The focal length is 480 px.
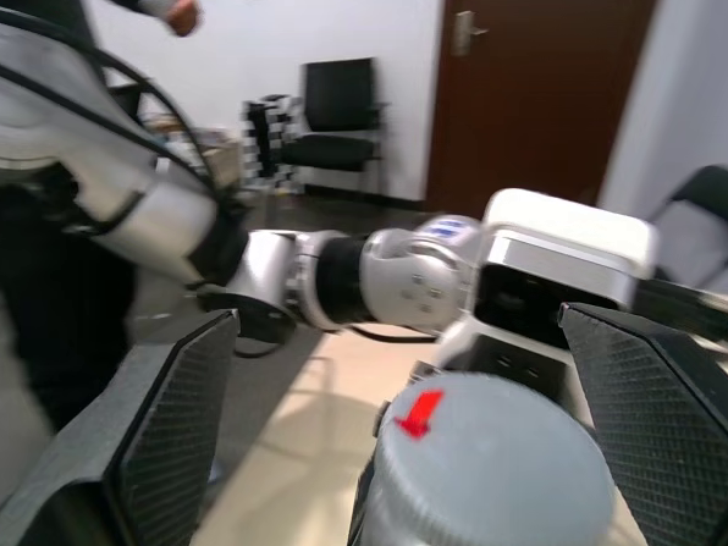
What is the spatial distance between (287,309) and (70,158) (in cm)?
15.0

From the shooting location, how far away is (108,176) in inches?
9.93

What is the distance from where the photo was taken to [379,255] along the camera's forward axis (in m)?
0.290

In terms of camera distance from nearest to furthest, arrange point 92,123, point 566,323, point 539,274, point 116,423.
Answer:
point 116,423 < point 566,323 < point 539,274 < point 92,123

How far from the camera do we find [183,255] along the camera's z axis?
29.0cm

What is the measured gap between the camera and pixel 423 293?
27.9cm

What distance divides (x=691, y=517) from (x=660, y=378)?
19 millimetres

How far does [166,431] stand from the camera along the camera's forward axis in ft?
0.217

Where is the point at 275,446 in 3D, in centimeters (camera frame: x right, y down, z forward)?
(-7.2, 14.0, 38.3)

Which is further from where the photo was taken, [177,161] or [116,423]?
[177,161]

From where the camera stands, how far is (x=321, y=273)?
0.307 metres

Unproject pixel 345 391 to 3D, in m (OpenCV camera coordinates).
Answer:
(-0.018, 0.109, 0.439)

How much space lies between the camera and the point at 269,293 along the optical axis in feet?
1.008

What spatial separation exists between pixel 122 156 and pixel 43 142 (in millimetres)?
37

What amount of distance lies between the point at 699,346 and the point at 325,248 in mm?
254

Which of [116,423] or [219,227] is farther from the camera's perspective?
[219,227]

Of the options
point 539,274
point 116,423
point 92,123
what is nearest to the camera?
point 116,423

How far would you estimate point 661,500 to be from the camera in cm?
6.9

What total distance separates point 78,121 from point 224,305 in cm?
13.2

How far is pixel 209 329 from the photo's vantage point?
0.086m

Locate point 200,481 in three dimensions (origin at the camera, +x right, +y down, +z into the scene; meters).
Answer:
(-0.027, 0.035, 0.078)
